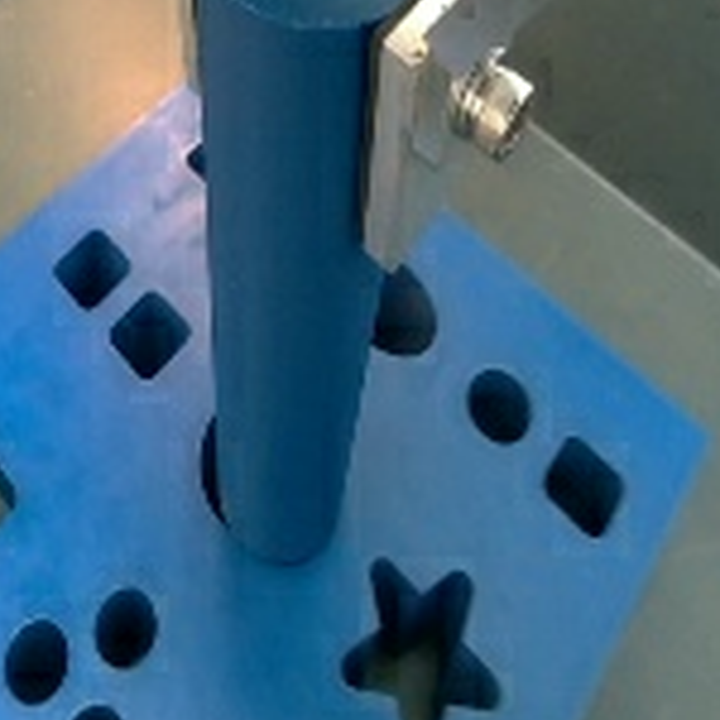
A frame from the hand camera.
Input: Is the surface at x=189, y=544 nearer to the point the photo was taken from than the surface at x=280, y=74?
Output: Nope
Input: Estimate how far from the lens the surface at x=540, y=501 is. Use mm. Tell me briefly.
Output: The surface at x=540, y=501 is at a depth of 253 mm.
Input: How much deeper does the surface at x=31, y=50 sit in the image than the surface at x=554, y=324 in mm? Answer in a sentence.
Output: Behind the surface at x=554, y=324, at a greater camera distance, sits the surface at x=31, y=50, by 105 mm.
